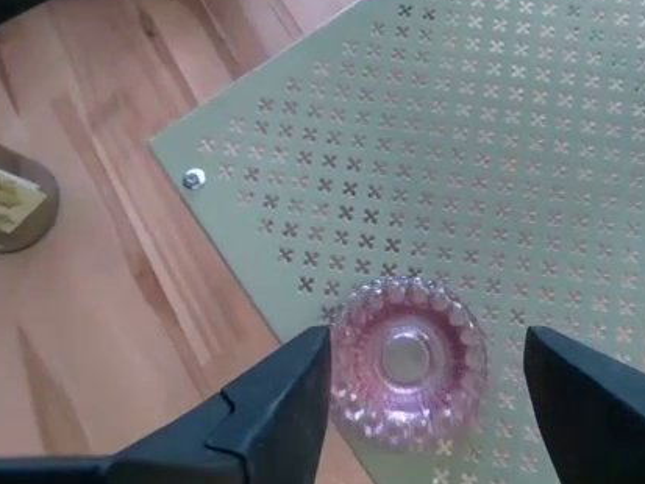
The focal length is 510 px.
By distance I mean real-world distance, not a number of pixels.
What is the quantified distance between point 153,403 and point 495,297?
0.271 metres

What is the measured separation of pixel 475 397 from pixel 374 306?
0.055 m

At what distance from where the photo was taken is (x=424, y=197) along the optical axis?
21.9 cm

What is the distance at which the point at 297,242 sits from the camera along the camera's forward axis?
0.730 feet

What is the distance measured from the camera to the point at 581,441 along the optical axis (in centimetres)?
7.6

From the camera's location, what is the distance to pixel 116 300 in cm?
39.5

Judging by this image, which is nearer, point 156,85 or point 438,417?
point 438,417

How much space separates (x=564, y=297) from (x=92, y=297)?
1.097ft

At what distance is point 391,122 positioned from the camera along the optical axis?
22.8 centimetres

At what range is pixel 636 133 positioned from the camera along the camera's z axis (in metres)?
0.209

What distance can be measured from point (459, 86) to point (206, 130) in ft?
0.384

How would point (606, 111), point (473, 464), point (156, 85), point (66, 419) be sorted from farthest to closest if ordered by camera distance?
1. point (156, 85)
2. point (66, 419)
3. point (606, 111)
4. point (473, 464)

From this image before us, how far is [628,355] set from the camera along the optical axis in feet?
0.623

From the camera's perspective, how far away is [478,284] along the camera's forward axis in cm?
20.6

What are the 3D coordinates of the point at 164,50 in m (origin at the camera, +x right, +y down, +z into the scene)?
(-0.125, -0.154, 0.433)

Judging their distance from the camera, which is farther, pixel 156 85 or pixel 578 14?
pixel 156 85

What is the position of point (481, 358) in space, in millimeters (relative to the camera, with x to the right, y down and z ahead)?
(65, 48, 200)

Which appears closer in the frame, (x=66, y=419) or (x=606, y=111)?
(x=606, y=111)

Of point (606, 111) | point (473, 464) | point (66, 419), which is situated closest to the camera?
point (473, 464)

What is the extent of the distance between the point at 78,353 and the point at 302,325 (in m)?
0.247

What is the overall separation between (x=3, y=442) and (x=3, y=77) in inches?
11.25

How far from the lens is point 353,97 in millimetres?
233

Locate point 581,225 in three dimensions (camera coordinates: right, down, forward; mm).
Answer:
(111, -7, 205)
